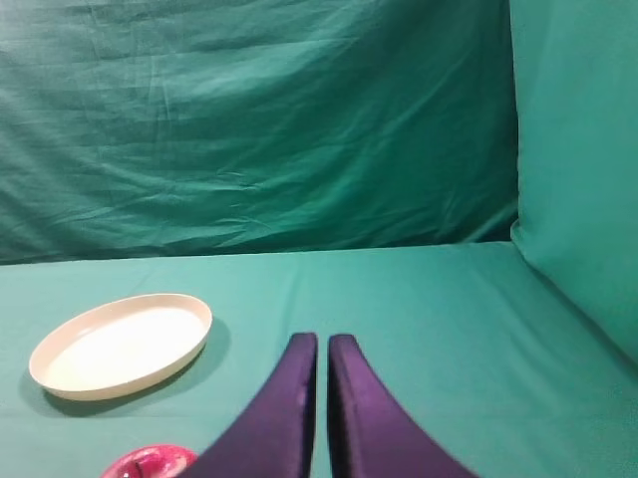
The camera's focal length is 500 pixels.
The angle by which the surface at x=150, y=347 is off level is 2 deg.
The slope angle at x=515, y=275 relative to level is 0 deg.
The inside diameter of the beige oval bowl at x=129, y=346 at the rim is 0.174 metres.
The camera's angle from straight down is 68 deg.
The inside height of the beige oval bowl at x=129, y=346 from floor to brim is 0.018 metres.
